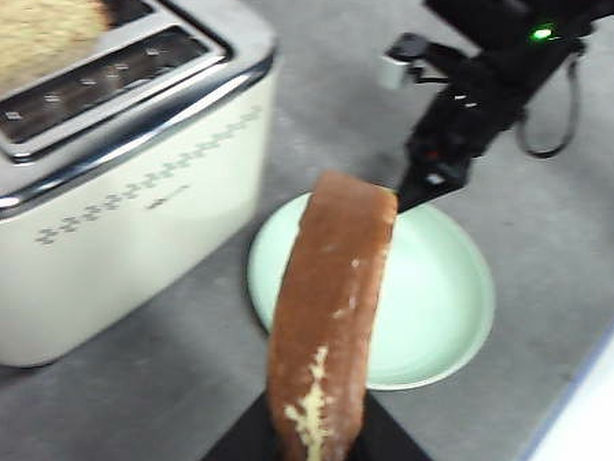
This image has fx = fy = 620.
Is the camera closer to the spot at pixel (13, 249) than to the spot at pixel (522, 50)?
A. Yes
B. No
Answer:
A
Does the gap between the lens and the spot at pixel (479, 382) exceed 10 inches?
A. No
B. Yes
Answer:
B
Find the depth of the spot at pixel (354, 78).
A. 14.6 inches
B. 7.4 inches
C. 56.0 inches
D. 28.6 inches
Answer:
D
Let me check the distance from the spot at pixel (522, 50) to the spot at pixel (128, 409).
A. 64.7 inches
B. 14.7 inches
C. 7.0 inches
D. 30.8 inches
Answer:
B
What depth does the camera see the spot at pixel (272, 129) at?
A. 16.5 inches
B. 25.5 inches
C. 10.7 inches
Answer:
B
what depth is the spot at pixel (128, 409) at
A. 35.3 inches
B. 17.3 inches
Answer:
B
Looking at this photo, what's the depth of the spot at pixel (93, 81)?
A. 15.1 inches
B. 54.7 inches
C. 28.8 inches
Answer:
A
